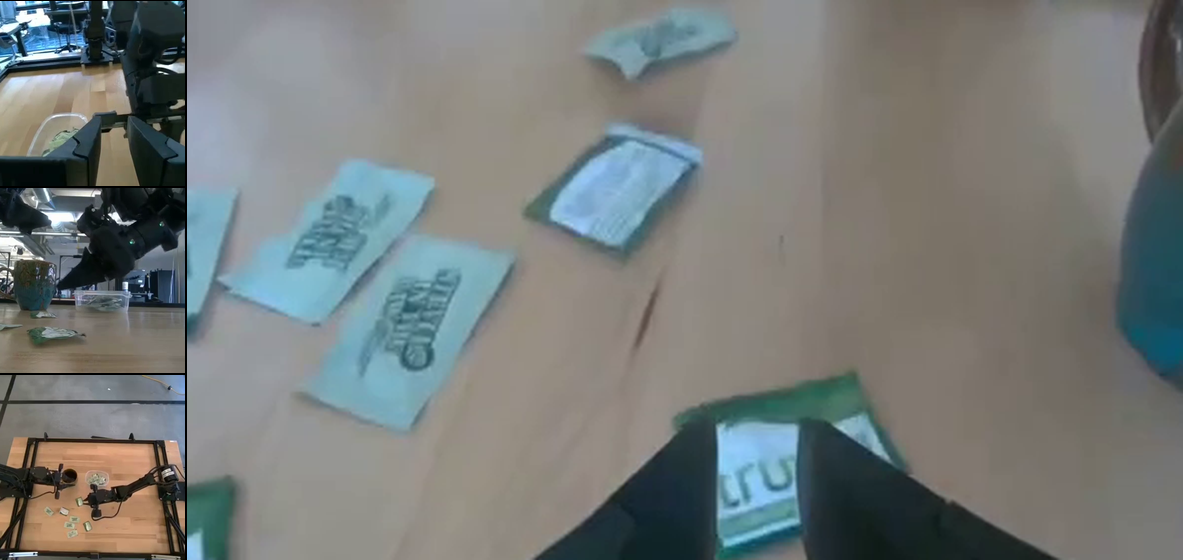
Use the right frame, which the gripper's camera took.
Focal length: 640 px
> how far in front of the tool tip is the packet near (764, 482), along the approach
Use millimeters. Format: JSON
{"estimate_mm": 38}
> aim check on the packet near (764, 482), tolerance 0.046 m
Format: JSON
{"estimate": true}
